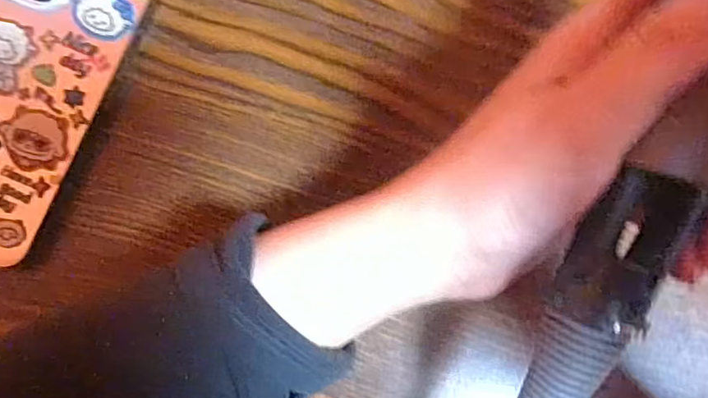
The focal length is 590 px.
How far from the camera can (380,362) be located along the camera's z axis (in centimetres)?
24.1

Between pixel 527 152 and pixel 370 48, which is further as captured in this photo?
pixel 370 48

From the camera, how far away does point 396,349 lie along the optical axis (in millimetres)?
242

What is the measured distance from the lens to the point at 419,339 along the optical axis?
24.3cm

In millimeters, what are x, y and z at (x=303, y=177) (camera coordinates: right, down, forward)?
(-23, -9, 253)

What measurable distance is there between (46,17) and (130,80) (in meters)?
0.045

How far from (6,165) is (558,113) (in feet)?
0.701

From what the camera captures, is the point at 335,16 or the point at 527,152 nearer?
the point at 527,152

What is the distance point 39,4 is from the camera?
9.83 inches

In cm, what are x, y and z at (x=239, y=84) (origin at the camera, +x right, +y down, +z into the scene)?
(-5.1, -5.0, 25.9)

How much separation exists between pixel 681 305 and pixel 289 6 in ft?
0.672

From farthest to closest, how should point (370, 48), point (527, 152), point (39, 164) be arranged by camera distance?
point (370, 48) > point (39, 164) > point (527, 152)

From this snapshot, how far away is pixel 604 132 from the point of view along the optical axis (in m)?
0.157

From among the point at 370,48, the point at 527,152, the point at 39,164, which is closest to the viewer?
the point at 527,152

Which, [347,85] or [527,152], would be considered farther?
[347,85]

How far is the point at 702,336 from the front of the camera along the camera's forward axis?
0.249m

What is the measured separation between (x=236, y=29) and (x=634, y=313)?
0.627 feet

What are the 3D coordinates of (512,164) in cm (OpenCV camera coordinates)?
(4.1, -0.9, 16.5)

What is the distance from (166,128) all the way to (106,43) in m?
0.044

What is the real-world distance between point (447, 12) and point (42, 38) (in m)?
0.177

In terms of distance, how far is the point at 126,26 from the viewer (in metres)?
0.251

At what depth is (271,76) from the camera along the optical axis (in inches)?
10.27

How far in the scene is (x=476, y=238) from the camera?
170mm
